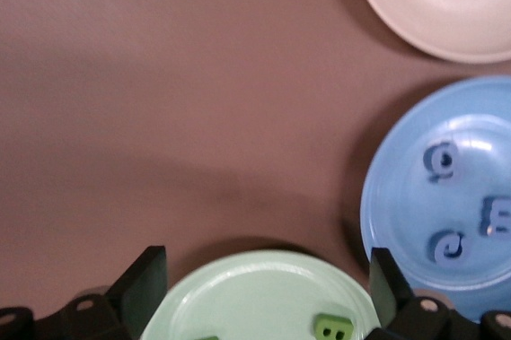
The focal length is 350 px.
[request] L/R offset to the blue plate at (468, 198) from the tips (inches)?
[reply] right by 6.1 inches
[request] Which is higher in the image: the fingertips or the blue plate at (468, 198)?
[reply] the blue plate at (468, 198)
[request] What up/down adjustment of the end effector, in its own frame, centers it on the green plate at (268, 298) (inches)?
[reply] down by 3.2 inches
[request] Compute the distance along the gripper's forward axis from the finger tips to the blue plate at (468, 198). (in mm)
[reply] 118 millimeters
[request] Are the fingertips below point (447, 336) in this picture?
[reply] no
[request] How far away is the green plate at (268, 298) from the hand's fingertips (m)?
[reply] 0.142 meters
